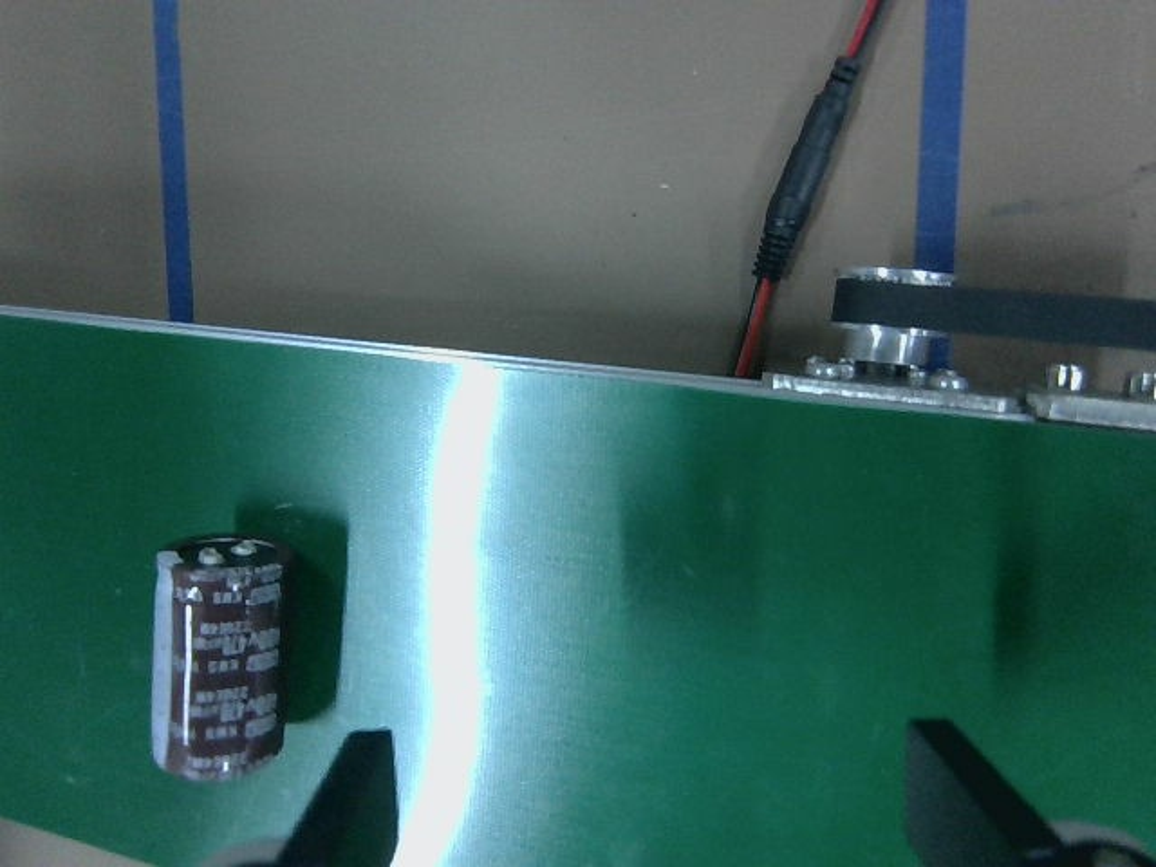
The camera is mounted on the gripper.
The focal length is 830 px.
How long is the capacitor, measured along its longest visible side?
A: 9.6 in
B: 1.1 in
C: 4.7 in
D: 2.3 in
D
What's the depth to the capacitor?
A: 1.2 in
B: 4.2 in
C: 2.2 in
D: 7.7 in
D
